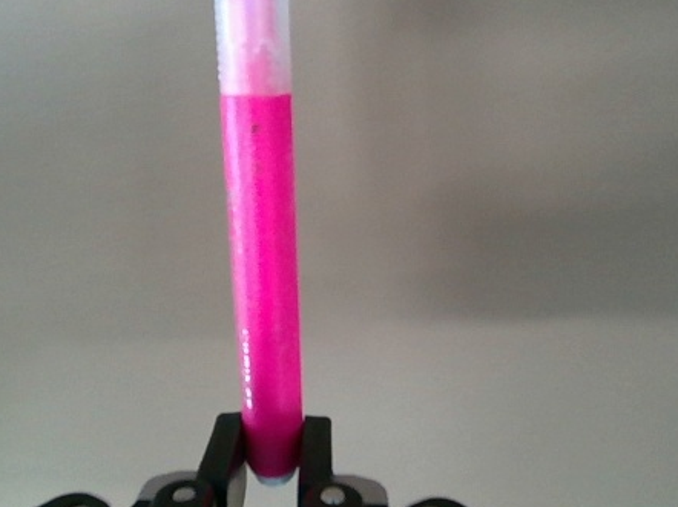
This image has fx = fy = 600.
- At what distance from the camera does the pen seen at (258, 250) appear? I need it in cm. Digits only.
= 12.5
